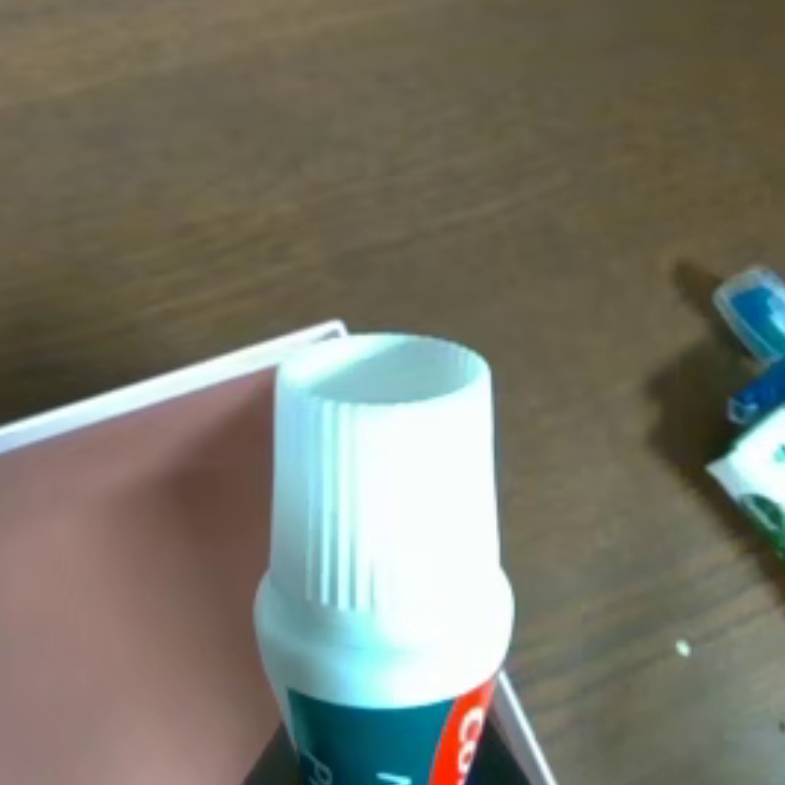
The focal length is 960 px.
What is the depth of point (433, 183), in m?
0.370
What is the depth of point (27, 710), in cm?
27.8
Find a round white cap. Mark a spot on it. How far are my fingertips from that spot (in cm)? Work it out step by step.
Where the fingertips would meet: at (386, 762), depth ≈ 9.5 cm
Round white cap: at (383, 515), depth ≈ 6.8 cm
Ahead = object depth - fingertip depth = 6.8 - 9.5 = -2.7 cm
Right of the fingertips ≈ 0.0 cm
Down from the fingertips ≈ -2.7 cm
Straight-line distance = sqrt(ahead^2 + right^2 + down^2) = sqrt((-2.7)^2 + 0.0^2 + (-2.7)^2) = 3.8 cm
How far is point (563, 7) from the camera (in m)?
0.415
